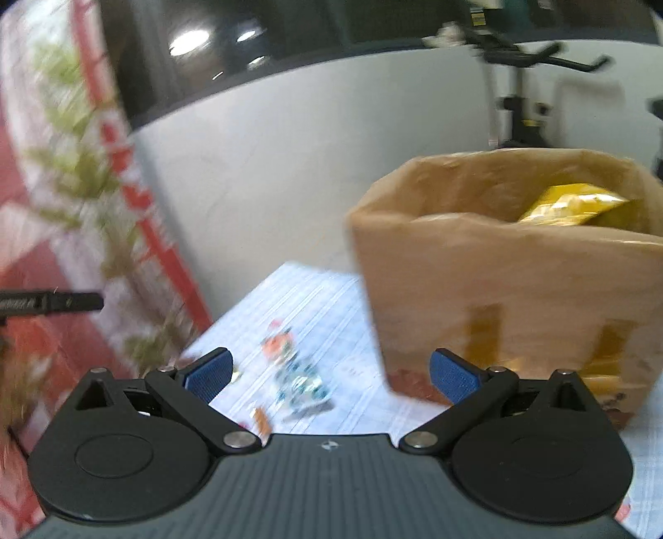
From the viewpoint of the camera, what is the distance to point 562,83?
83.8 centimetres

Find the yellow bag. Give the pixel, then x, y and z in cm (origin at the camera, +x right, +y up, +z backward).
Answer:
[574,205], at (22.7, 6.3, -21.9)

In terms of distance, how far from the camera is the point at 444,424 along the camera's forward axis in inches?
2.40

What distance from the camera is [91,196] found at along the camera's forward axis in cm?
62.0

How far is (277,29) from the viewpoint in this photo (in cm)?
103.1

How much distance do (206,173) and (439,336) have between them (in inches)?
39.14

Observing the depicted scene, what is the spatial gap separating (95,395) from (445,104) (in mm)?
1393

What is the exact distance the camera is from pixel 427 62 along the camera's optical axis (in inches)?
39.69

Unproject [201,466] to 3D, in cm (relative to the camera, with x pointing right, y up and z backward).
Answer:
(-2.3, -3.5, -4.5)

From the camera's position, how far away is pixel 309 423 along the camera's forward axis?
13.34 inches

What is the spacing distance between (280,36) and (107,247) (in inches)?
42.97

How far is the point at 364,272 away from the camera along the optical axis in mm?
262

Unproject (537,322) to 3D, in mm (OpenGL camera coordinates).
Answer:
(154, -36, -192)

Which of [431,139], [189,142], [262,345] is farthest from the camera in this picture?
[431,139]

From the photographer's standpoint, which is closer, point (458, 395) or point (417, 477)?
point (417, 477)

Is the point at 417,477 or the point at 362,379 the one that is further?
the point at 362,379

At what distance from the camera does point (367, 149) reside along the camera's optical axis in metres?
1.11

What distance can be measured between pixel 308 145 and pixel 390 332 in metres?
0.93

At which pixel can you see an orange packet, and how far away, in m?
(277, 344), 0.472 m

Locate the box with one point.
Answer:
[510,290]
